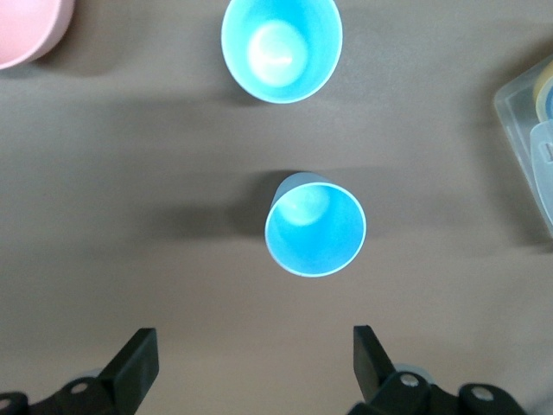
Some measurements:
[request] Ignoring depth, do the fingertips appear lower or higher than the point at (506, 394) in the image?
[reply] higher
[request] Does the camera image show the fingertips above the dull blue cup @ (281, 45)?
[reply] no
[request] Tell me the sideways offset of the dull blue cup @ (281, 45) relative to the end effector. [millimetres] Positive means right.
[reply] 14
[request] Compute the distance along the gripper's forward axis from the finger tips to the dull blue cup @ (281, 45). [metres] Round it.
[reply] 0.14
